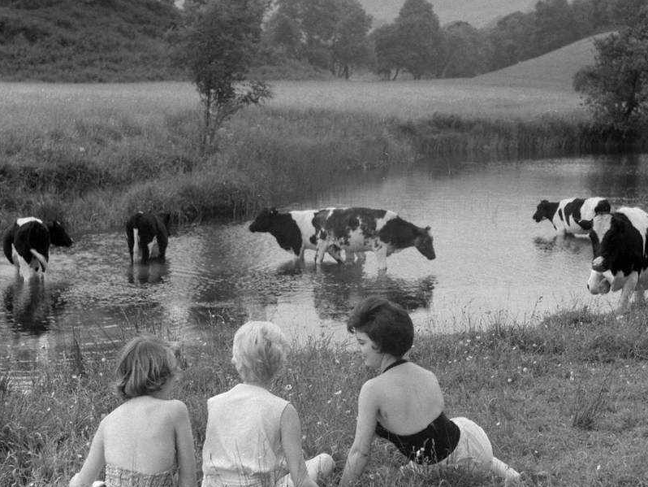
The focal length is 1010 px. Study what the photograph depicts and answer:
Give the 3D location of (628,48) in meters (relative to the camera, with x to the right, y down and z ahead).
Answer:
(12.35, -7.89, 40.74)

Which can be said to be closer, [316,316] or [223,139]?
[316,316]

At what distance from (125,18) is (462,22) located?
18013 mm

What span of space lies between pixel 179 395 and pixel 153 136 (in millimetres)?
17200

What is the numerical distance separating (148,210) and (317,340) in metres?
9.80

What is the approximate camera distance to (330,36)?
110 feet

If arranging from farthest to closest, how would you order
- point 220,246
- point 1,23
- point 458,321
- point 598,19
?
point 598,19 → point 1,23 → point 220,246 → point 458,321

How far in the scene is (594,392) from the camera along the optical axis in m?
7.43

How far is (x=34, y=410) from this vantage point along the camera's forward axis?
709cm

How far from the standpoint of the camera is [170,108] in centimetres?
2696

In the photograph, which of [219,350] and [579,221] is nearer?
[219,350]

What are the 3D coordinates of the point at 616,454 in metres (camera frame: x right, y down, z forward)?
(1.77, 1.27, 6.10)

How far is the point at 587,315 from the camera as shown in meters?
11.2

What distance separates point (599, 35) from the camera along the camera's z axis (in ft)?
154

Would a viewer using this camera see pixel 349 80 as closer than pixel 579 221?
No

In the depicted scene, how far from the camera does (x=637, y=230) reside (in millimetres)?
12752

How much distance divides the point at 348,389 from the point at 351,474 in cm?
221

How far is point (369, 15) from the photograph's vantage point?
34359 millimetres

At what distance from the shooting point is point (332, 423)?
6.66 metres

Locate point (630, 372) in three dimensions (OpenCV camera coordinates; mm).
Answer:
(2514, 1059, 8283)

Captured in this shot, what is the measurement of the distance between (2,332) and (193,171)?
11009mm

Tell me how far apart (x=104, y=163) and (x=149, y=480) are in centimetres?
1736

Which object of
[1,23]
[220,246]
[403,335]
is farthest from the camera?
[1,23]
